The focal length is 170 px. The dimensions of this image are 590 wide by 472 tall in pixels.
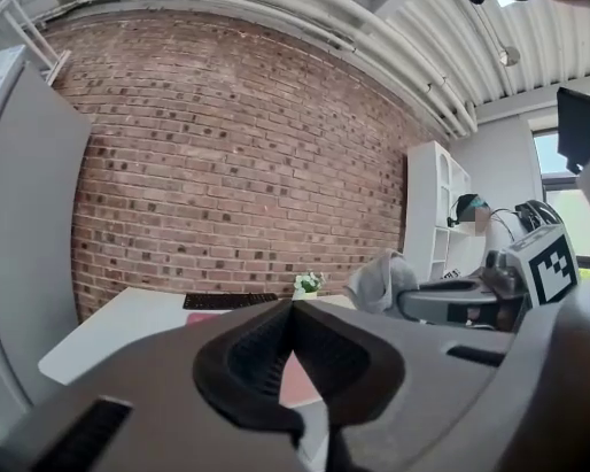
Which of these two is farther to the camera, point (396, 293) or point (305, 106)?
point (305, 106)

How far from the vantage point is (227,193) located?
2.598 feet

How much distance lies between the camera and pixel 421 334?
6.1 cm

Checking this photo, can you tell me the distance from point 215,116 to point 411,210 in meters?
1.504

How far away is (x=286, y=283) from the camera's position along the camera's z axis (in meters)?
0.971

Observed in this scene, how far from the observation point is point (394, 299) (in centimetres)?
17.7

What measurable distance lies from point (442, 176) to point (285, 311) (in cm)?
166.7

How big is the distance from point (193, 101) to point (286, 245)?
3.022 feet

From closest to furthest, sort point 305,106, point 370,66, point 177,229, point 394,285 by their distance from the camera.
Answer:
1. point 394,285
2. point 177,229
3. point 305,106
4. point 370,66

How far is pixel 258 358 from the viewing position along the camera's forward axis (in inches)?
3.03

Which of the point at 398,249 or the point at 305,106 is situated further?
the point at 398,249

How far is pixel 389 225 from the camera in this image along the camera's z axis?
1.286 metres

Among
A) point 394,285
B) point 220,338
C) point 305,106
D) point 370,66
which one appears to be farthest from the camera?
point 370,66

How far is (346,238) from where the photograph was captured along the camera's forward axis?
1111 millimetres

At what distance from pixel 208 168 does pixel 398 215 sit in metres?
1.436

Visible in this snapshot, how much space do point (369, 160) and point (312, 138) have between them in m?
0.486

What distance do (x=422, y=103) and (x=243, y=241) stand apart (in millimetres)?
2135

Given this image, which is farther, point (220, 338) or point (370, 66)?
point (370, 66)

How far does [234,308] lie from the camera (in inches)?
28.05

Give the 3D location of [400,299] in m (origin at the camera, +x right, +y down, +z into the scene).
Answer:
(0.116, 0.072, 0.173)

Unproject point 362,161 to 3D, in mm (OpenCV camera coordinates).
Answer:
(484, -525, 1114)

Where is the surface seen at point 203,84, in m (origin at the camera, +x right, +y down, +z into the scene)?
(-0.492, -0.799, 0.648)

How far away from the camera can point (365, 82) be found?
42.81 inches
